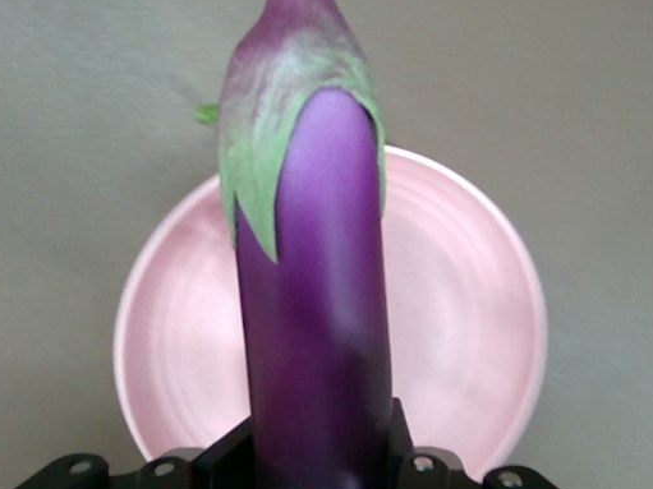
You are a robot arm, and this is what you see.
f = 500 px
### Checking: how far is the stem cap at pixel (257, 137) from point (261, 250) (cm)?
2.3

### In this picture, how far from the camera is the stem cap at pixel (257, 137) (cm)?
9.8

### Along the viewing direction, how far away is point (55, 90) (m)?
0.228

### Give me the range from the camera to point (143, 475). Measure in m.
0.110

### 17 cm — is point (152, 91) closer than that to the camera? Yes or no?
no

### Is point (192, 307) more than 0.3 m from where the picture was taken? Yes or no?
no

